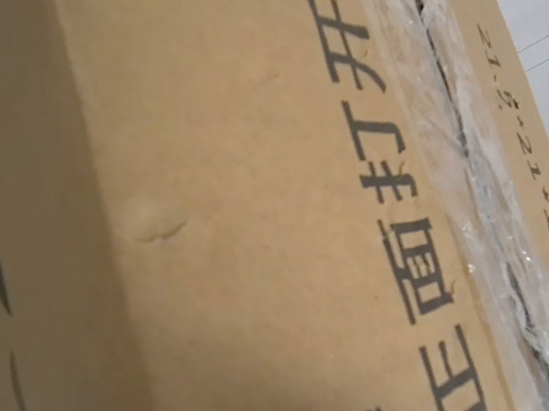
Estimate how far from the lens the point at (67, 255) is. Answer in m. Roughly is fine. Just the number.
0.07

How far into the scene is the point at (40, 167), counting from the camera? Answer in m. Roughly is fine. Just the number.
0.08

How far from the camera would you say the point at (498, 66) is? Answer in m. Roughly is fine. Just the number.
0.19

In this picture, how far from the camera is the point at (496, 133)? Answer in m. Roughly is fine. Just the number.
0.16

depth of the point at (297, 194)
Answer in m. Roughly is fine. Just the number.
0.09

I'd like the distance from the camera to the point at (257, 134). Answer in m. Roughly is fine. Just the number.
0.09

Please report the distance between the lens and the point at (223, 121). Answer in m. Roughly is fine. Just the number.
0.08

